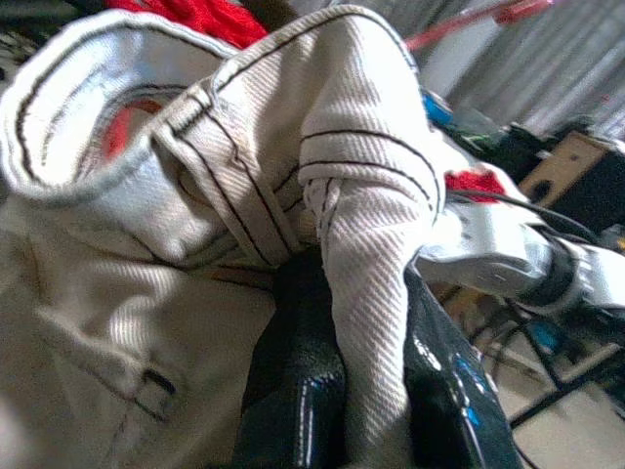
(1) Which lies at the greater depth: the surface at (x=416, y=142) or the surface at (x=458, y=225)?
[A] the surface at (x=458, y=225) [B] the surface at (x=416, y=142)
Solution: [A] the surface at (x=458, y=225)
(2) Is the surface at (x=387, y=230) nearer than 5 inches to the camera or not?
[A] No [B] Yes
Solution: [B] Yes
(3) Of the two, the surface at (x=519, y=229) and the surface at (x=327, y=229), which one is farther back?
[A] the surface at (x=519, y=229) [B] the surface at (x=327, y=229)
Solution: [A] the surface at (x=519, y=229)
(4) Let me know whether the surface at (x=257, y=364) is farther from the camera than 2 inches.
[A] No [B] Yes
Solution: [B] Yes
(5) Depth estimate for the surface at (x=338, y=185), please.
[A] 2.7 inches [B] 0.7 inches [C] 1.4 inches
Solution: [A] 2.7 inches
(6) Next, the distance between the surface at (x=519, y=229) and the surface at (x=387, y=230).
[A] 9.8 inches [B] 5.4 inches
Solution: [A] 9.8 inches
